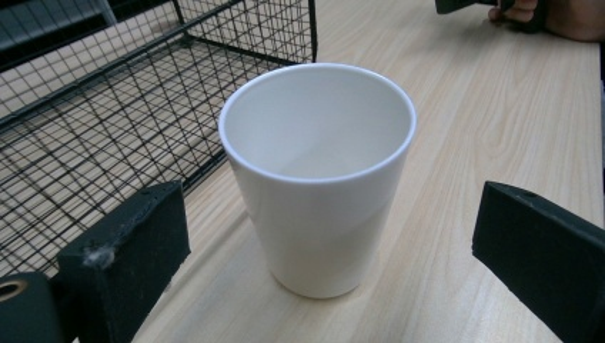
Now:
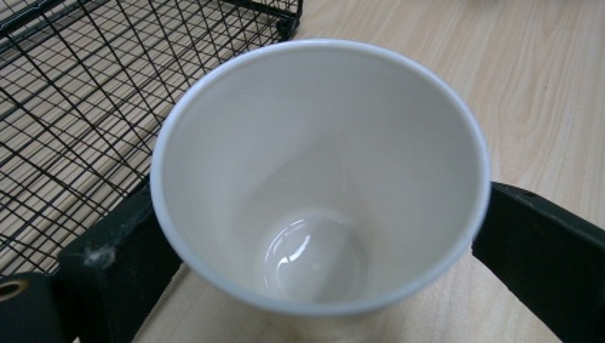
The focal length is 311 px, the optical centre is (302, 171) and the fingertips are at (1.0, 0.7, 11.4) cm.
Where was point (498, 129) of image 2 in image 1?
[474, 151]
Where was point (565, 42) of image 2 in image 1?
[532, 89]
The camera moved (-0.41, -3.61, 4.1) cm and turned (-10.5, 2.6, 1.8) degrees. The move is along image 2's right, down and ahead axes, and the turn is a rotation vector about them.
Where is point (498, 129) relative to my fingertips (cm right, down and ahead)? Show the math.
Match in image 1: (474, 151)
Lens distortion: small
Corrected for the turn = (474, 151) rotated by (10.5, -2.6, -1.8) degrees = (459, 88)
Parallax in y = 88 - 129 = -41 px
Pixels from centre = 88 - 171 = -83 px
Depth = (focal length * move down - pixels from centre * move ahead) / parallax = (311 * (-3.61) - (-83) * 4.1) / (-41) = (-1122.71 - (-340.3)) / (-41) = -782.41 / (-41) = 19.1 cm
Right of the camera = (x - centre x) * depth / focal length = (498 - 302) * 19.1 / 311 = 12.0 cm
Down from the camera = (y - centre y) * depth / focal length = (129 - 171) * 19.1 / 311 = -2.6 cm
Offset = (right, down, depth) - fingertips = (12.0, -2.6, 19.1) - (1.0, 0.7, 11.4) = (11.0, -3.3, 7.7) cm
If I closed now, would that point be between the fingertips? no
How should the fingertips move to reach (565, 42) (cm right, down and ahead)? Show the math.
Match in image 1: (532, 89)
Lens distortion: small
Corrected for the turn = (532, 89) rotated by (10.5, -2.6, -1.8) degrees = (522, 21)
Parallax in x = 522 - 565 = -43 px
Pixels from centre = 522 - 302 = 220 px
Depth = (focal length * move right - pixels from centre * move ahead) / parallax = (311 * (-0.41) - 220 * 4.1) / (-43) = (-127.51 - 902) / (-43) = -1029.51 / (-43) = 23.9 cm
Right of the camera: about 20.4 cm
Down from the camera: about -10.1 cm
Offset = (right, down, depth) - fingertips = (20.4, -10.1, 23.9) - (1.0, 0.7, 11.4) = (19.4, -10.8, 12.5) cm
If I closed now, would that point be between the fingertips? no
